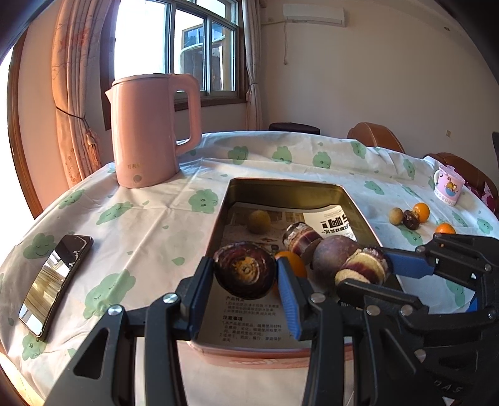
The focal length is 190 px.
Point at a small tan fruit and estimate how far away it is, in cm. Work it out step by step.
Location: (258, 221)
Opposite edges: (258, 234), (259, 209)
Apparent size = sqrt((259 - 258)^2 + (234 - 209)^2) = 25 px
Actual size ≈ 2.8 cm
Depth = focal length * actual size / apparent size = 190 * 2.8 / 25 = 21.3 cm
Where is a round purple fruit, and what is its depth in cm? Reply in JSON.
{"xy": [333, 254], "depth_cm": 13.5}
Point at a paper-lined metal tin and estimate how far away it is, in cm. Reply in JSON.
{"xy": [280, 183], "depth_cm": 23.7}
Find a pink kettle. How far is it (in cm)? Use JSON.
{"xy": [152, 131], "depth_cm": 29.3}
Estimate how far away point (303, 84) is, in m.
1.955
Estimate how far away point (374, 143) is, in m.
1.086
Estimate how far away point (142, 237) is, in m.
0.208
